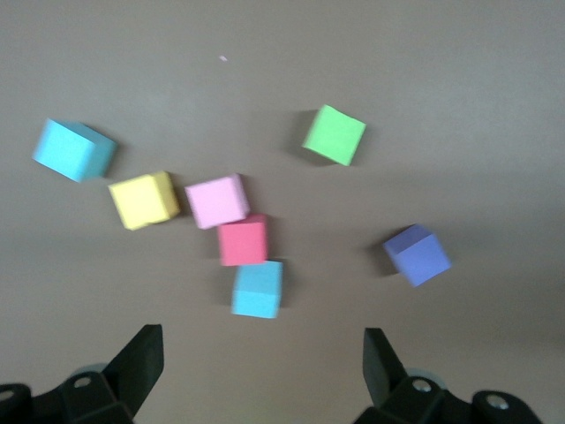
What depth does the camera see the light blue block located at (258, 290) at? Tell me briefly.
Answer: 47.4 centimetres.
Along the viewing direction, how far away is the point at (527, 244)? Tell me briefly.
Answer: 54.9 centimetres or so.
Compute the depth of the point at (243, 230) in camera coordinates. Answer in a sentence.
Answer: The point at (243, 230) sits about 47.2 centimetres away.
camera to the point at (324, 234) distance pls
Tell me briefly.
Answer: 53.9 centimetres from the camera.
